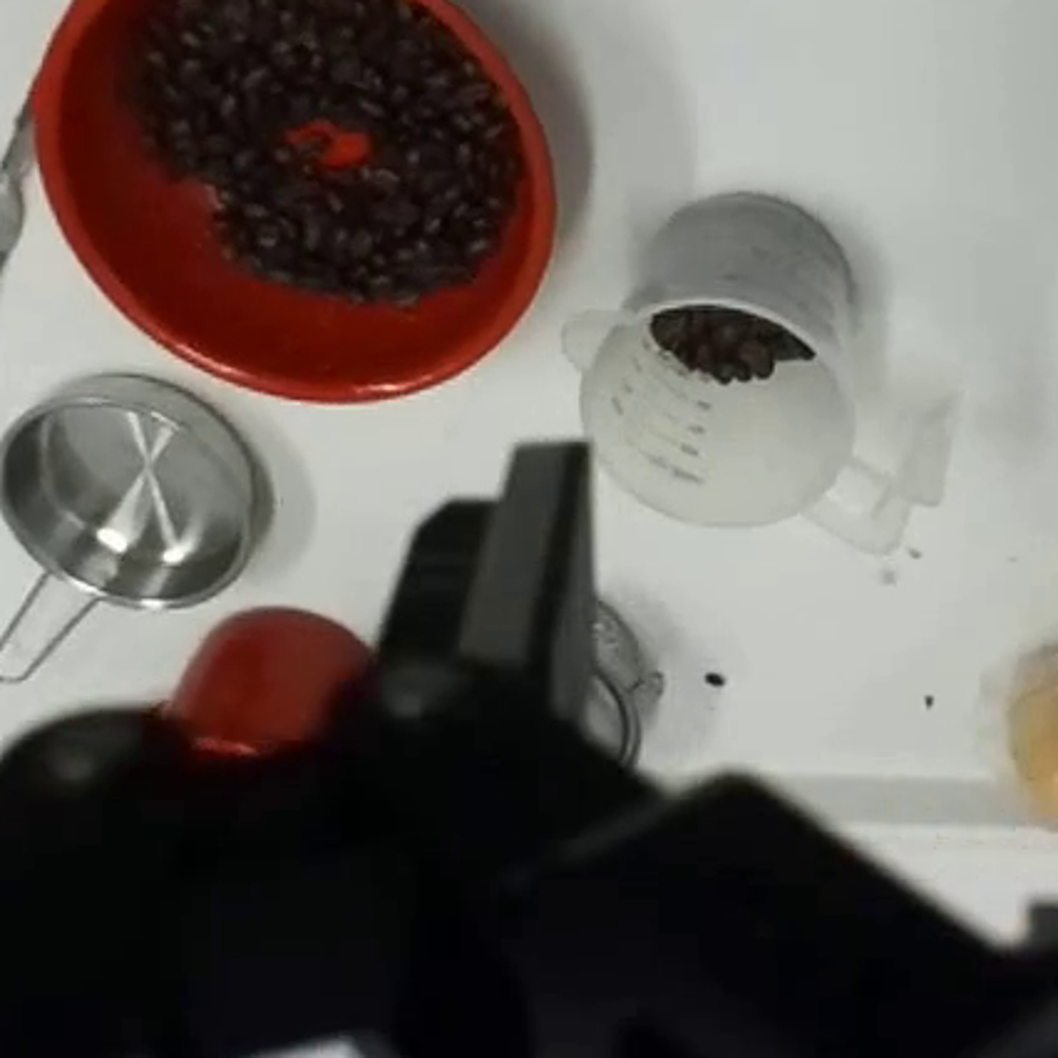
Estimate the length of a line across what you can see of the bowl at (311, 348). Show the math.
True size ≈ 16.5 cm
Opposite edges: (68, 14), (520, 316)
Apparent size = √((520 - 68)² + (316 - 14)²) = 544 px
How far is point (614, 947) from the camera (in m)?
0.090
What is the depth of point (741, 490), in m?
0.648
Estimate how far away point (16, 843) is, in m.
0.099
